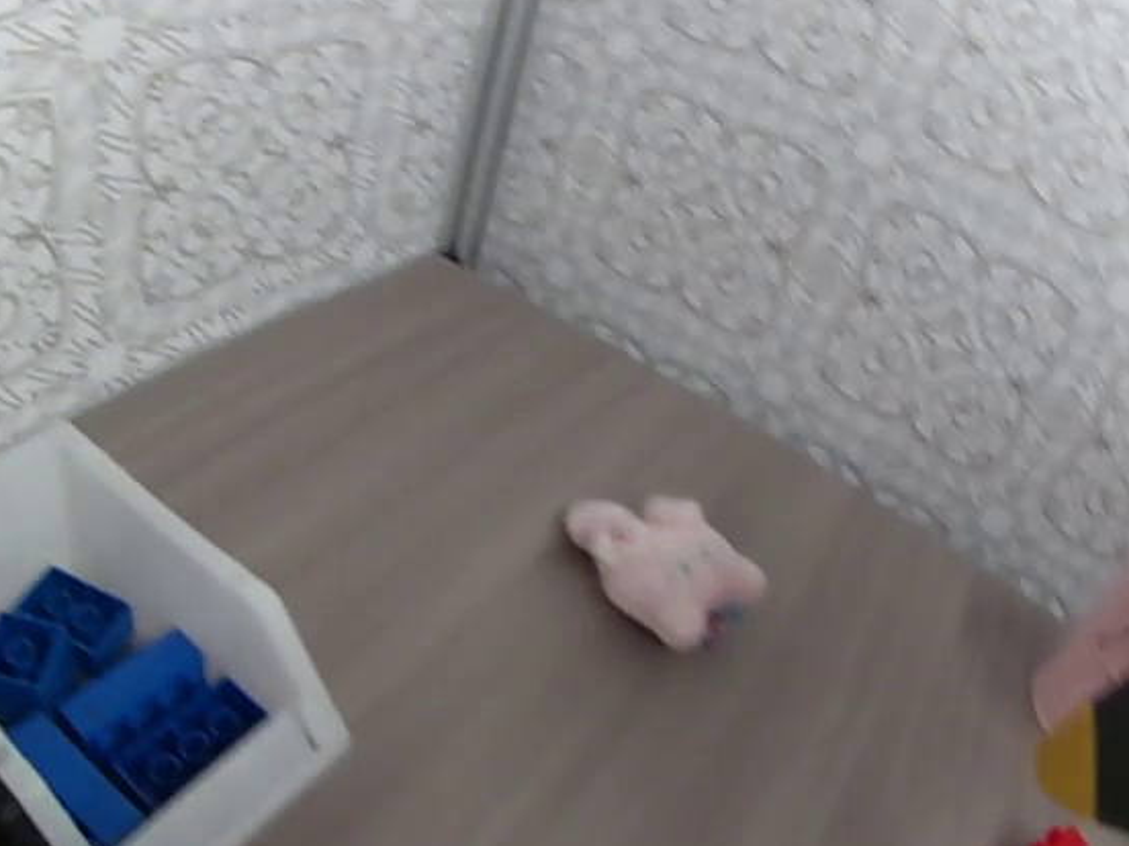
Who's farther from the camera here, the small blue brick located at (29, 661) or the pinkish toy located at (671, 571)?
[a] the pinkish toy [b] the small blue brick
[a] the pinkish toy
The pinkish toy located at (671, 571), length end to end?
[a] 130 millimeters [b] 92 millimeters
[b] 92 millimeters
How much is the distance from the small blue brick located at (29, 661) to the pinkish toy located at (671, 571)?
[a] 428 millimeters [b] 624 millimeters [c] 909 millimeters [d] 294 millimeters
[d] 294 millimeters
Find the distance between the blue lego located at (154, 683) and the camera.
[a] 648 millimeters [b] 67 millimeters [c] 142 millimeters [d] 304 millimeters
[d] 304 millimeters
